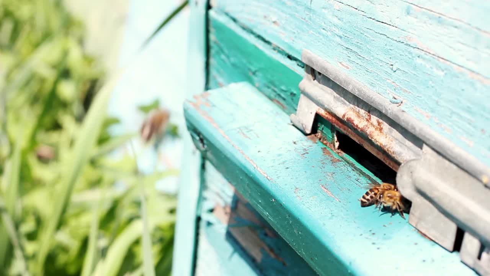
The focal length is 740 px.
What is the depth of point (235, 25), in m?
0.401
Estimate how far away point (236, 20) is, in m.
0.397
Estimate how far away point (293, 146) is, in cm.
34.0
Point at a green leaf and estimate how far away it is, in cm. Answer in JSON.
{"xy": [76, 167], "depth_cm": 49.6}
